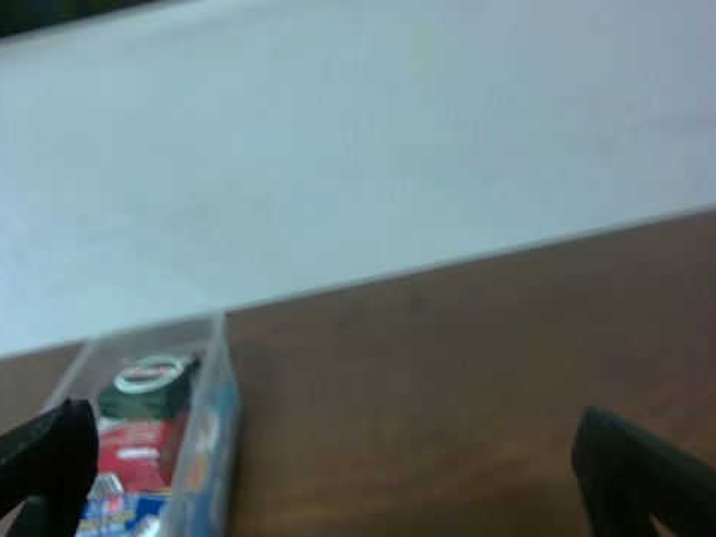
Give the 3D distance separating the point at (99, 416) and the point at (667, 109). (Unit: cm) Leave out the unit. 69.9
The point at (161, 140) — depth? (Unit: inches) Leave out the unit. 21.7
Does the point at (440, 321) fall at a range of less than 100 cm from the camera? yes
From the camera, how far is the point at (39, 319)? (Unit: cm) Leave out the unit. 63.4
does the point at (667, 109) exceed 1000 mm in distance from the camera no
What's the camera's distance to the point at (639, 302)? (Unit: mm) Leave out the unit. 515
